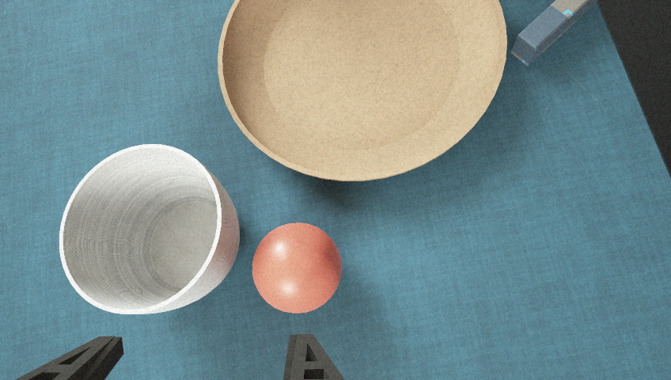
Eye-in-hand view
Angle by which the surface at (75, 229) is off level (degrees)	88 degrees
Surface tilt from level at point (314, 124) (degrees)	0 degrees
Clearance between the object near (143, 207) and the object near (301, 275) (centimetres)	0.9 cm
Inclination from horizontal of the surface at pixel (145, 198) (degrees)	72 degrees
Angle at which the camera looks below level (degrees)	72 degrees
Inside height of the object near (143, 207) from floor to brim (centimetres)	5.0 cm
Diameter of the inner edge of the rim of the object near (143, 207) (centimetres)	6.7 cm
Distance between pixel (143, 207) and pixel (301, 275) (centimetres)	9.7 cm
